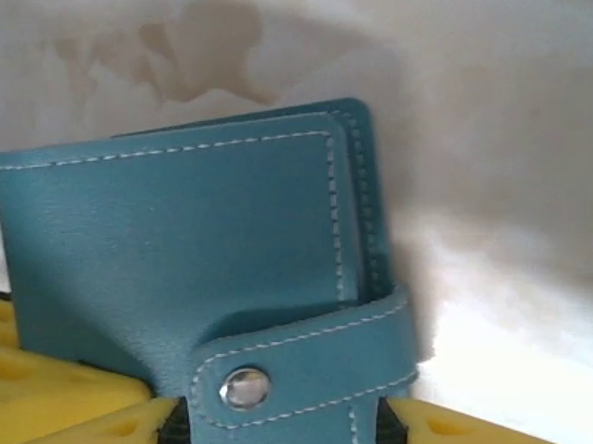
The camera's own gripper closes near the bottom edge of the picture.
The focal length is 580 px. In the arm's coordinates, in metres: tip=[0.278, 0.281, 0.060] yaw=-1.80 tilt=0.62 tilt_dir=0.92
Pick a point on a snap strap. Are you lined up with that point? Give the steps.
Snap strap: pixel (294, 394)
Where the gripper would land if lowered straight down: (347, 368)
Gap right in the image: about -0.008 m
Gap up in the image: about -0.005 m
Image right, in the arm's axes = (cos(yaw), sin(yaw)) = (cos(-1.80), sin(-1.80)) = (-0.227, -0.974)
Image up, in the arm's axes = (-sin(yaw), cos(yaw)) = (0.974, -0.227)
Move = gap right * image right + gap up * image up = -0.008 * (-0.227, -0.974) + (-0.005) * (0.974, -0.227) = (-0.003, 0.009) m
Goal = tip + move = (0.278, 0.281) + (-0.003, 0.009) = (0.275, 0.290) m
Length of the move = sqrt((-0.003)^2 + 0.009^2) = 0.009 m
Lined up (within 0.02 m)? 0.009 < 0.02, so yes
